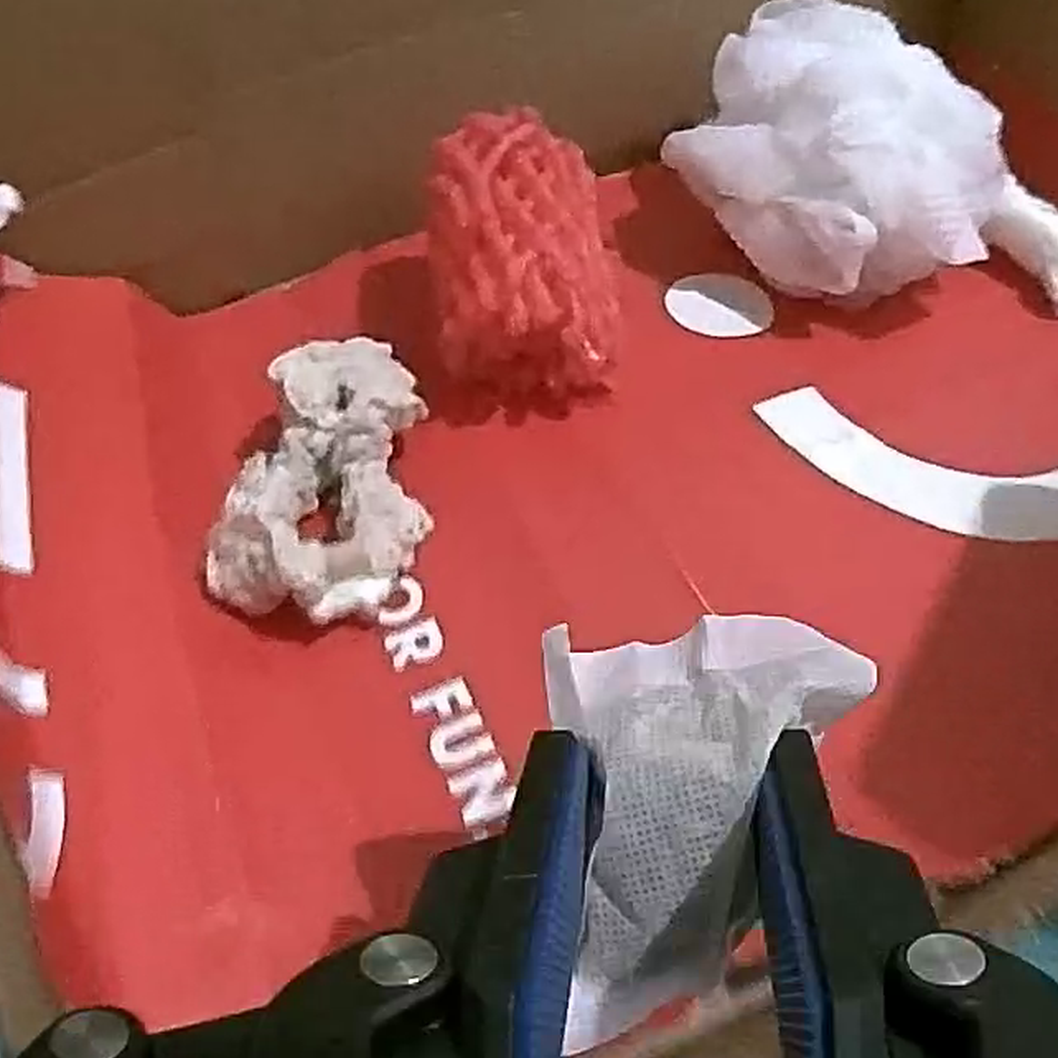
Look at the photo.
If I crop a thin strip at a time from the left side, which of the red plush or the white pouch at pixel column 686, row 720 stays in the picture longer?
the white pouch
If a tape measure were stretched from the white pouch to the red plush, which way would it unroll in the image, left or right?
left
Would it be accurate to say the white pouch is farther from the camera than the red plush?
no
A laser rangefinder at the camera fires one pulse that strikes both the red plush and the white pouch. Does the reflection off the red plush come back later?
yes
